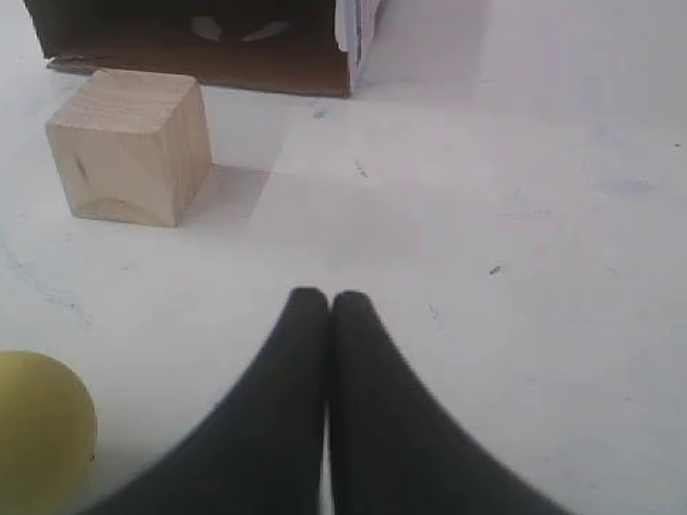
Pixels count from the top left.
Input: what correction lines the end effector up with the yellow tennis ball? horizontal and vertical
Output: Left: 10.4 centimeters, down: 9.1 centimeters.
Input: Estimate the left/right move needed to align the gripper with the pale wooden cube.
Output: Left: 9.8 centimeters.
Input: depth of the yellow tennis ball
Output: 22.7 centimeters.
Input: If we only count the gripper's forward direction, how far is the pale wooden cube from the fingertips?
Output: 23.0 centimeters.
